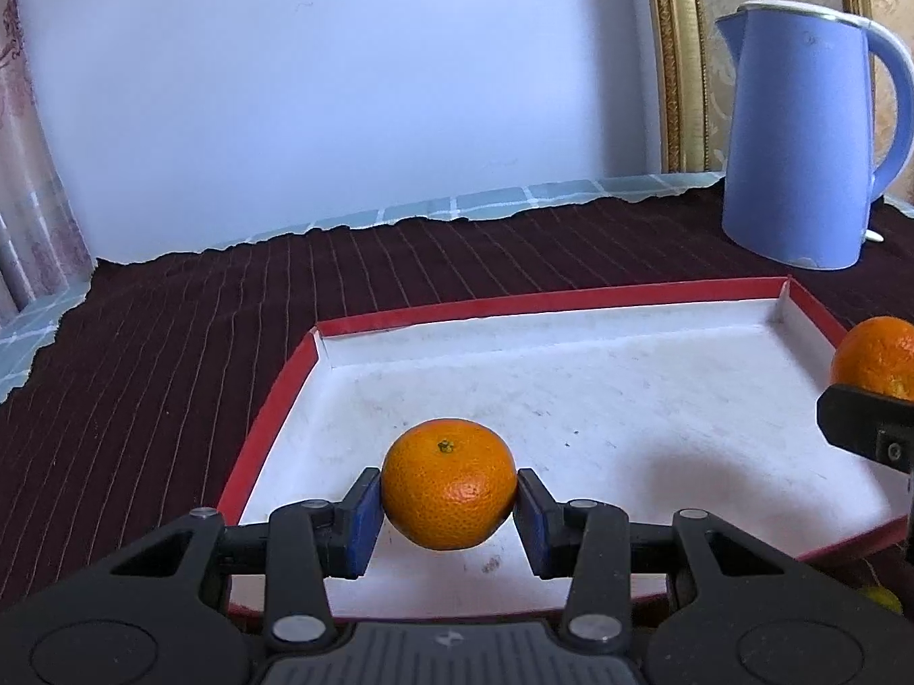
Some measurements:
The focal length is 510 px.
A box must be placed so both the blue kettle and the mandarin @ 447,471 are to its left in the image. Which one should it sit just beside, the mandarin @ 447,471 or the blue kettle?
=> The blue kettle.
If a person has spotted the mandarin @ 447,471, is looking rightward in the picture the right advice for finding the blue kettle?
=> Yes.
